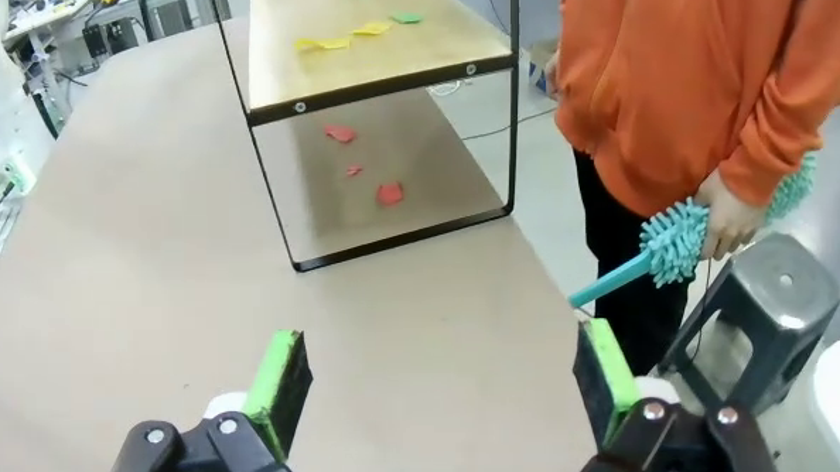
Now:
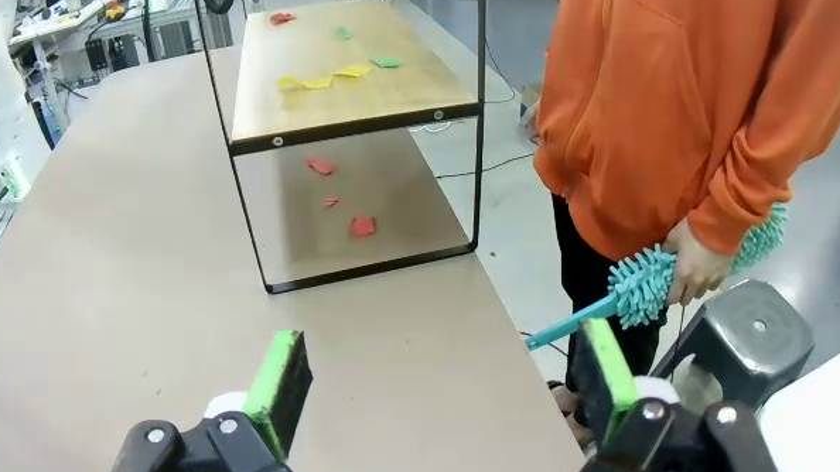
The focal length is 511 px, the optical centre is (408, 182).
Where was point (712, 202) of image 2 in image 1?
[743, 152]
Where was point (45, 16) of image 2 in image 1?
[40, 7]
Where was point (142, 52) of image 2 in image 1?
[140, 35]
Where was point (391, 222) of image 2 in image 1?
[419, 188]
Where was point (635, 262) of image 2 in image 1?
[668, 217]
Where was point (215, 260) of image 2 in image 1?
[236, 240]
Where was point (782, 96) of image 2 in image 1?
[812, 42]
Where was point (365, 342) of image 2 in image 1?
[404, 316]
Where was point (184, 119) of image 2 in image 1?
[191, 96]
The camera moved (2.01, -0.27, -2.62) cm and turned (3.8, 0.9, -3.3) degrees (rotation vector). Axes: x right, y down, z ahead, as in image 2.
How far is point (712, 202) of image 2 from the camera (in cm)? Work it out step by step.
Same point in image 1: (743, 152)
Lens distortion: too large to triangulate
Depth: about 51.6 cm
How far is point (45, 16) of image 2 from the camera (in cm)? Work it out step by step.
Same point in image 1: (40, 7)
Lens distortion: too large to triangulate
Depth: about 224.0 cm
